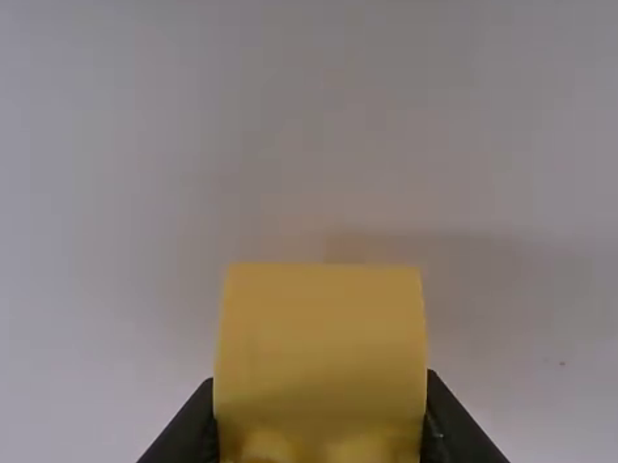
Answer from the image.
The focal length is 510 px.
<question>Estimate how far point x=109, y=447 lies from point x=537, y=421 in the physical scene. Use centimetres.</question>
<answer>approx 11.2 cm</answer>
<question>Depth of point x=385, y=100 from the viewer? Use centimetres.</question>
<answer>Around 8.8 cm.</answer>
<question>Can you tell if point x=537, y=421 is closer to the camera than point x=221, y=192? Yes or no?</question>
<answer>No</answer>
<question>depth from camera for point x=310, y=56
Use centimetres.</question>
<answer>Somewhere near 8.5 cm.</answer>
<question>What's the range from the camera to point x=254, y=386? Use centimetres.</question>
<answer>The depth is 7.6 cm.</answer>
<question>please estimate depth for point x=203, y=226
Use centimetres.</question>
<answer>Somewhere near 10.4 cm.</answer>
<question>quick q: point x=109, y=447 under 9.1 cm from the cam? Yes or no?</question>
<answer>No</answer>
